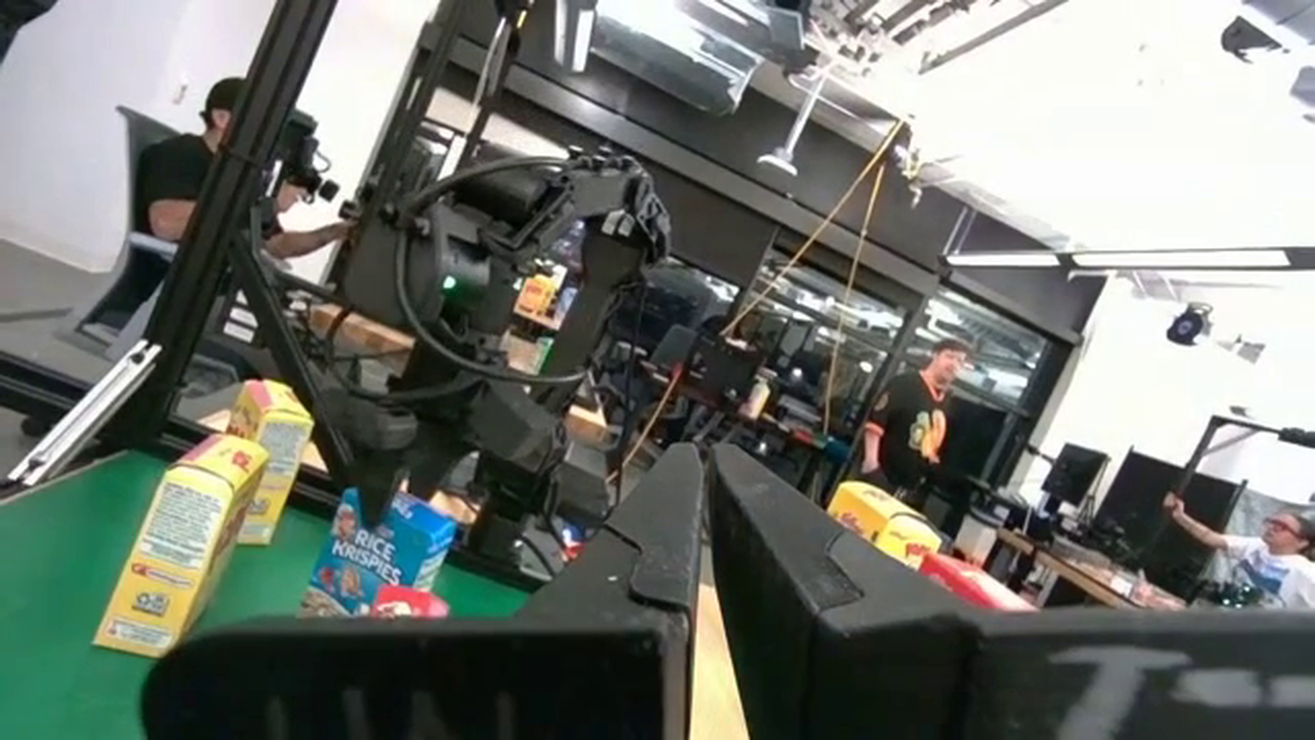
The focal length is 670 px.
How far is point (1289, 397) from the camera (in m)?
4.037
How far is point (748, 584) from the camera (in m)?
0.080
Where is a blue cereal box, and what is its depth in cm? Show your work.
Location: (385, 556)
Edge pixels: (328, 543), (433, 585)
Size in pixels = sqrt((433 - 328)^2 + (585 - 543)^2) = 113 px
Real size: about 8.0 cm
Distance from the camera = focal length * real size / size in pixels = 670 * 8.0 / 113 = 47.4 cm
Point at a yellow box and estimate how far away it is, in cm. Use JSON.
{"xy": [272, 420], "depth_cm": 54.4}
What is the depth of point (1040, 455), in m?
4.878
